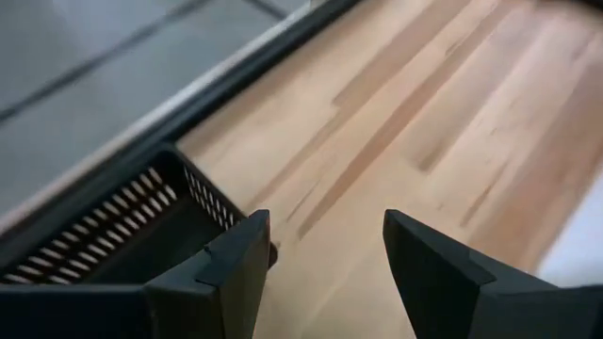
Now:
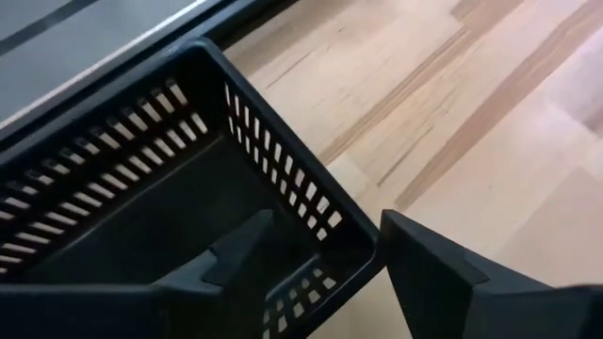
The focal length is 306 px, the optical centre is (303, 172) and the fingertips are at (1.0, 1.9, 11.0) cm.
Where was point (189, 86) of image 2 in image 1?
[162, 171]
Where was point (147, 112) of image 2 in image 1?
[136, 189]
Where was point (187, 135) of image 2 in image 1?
[163, 201]
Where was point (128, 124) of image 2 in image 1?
[125, 198]
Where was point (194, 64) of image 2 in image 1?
[162, 161]
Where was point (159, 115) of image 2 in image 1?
[144, 190]
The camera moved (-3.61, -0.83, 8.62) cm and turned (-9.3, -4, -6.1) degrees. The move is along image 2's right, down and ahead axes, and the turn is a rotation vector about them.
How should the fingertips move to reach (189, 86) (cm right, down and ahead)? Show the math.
Match in image 1: (162, 171)
Lens distortion: small, but the point shifts too little to triangulate reliably
Estimated depth ~ 13.2 cm
Right of the camera = (x - centre x) * depth / focal length = (189 - 303) * 13.2 / 306 = -4.9 cm
Down from the camera = (y - centre y) * depth / focal length = (86 - 172) * 13.2 / 306 = -3.7 cm
From the fingertips = (right, down, depth) - fingertips = (-4.9, -3.7, 13.2) - (1.0, 1.9, 11.0) = (-5.9, -5.6, 2.2) cm
Would closing now pinch that exact spot? no
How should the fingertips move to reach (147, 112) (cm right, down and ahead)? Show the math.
Match in image 1: (136, 189)
Lens distortion: small, but the point shifts too little to triangulate reliably
Estimated depth ~ 13.0 cm
Right of the camera = (x - centre x) * depth / focal length = (147 - 303) * 13.0 / 306 = -6.6 cm
Down from the camera = (y - centre y) * depth / focal length = (112 - 172) * 13.0 / 306 = -2.5 cm
From the fingertips = (right, down, depth) - fingertips = (-6.6, -2.5, 13.0) - (1.0, 1.9, 11.0) = (-7.6, -4.4, 2.0) cm
Would closing now pinch that exact spot? no
